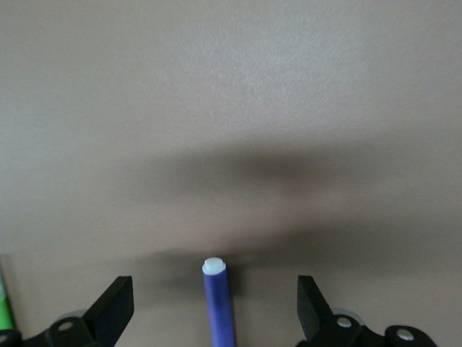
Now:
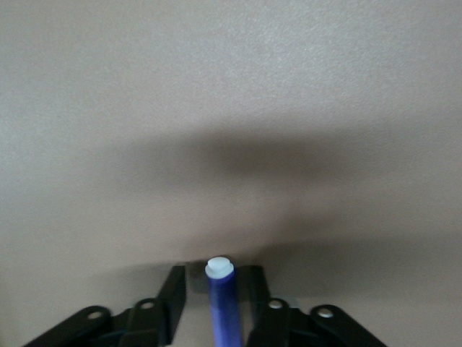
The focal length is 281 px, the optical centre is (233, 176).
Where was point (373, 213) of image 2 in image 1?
[337, 217]
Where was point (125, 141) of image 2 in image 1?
[139, 160]
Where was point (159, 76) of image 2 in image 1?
[166, 110]
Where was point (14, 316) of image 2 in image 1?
[43, 307]
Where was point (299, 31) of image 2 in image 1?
[273, 76]
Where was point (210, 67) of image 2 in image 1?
[205, 103]
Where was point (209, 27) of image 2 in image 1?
[204, 73]
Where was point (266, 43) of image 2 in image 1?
[247, 85]
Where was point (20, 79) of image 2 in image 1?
[57, 112]
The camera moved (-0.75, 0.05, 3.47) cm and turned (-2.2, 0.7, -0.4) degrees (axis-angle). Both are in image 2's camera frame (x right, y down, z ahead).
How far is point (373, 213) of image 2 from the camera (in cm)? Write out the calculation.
In image 1: (337, 217)
Lens distortion: small
With the camera's turn undone = (337, 217) rotated by (2.2, -0.7, 0.4) degrees = (332, 207)
Disparity in x = 332 − 373 = -41 px
Pixels from centre = 332 − 233 = 99 px
Depth = (focal length × move right − pixels from centre × move ahead) / disparity = (281 × (-0.75) − 99 × 3.47) / (-41) = (-210.75 − 343.53) / (-41) = -554.28 / (-41) = 13.5 cm
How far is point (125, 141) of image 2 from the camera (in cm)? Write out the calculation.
In image 1: (139, 160)
Lens distortion: small
With the camera's turn undone = (139, 160) rotated by (2.2, -0.7, 0.4) degrees = (135, 148)
Disparity in x = 135 − 125 = 10 px
Pixels from centre = 135 − 233 = -98 px
Depth = (focal length × move right − pixels from centre × move ahead) / disparity = (281 × (-0.75) − (-98) × 3.47) / 10 = (-210.75 − (-340.06)) / 10 = 129.31 / 10 = 12.9 cm
